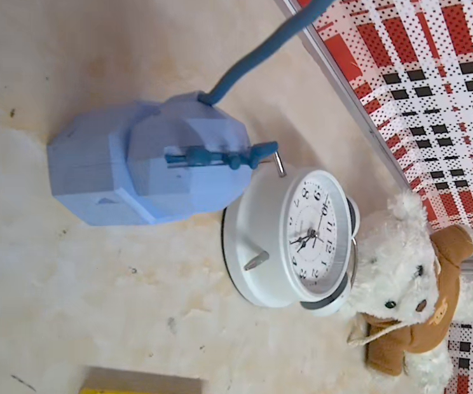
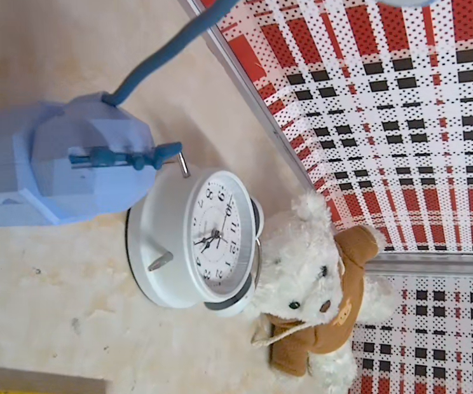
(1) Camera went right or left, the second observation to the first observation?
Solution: left
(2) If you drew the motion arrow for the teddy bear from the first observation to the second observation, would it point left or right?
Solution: left
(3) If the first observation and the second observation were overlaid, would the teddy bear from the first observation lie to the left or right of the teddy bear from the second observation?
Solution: right
